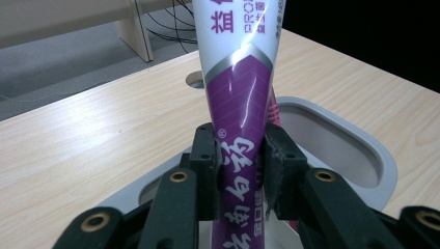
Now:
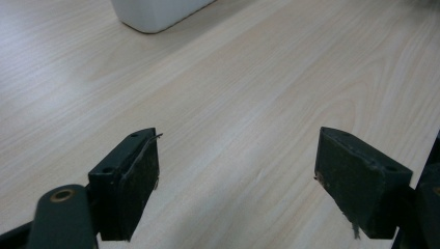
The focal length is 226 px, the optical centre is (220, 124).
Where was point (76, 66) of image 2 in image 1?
out of view
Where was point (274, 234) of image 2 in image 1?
out of view
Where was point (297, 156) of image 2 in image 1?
out of view
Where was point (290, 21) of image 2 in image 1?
out of view
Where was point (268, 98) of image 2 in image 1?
out of view
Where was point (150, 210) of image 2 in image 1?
out of view
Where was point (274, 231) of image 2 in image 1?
out of view
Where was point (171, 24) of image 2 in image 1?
out of view
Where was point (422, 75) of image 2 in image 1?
out of view
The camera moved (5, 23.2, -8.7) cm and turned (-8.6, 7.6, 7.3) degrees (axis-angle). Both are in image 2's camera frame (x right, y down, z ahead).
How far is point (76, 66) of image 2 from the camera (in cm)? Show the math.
In image 1: out of view, so can't triangulate
Estimated depth ≈ 20.5 cm
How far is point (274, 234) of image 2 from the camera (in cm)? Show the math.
In image 1: out of view, so can't triangulate
Estimated depth ≈ 12.7 cm
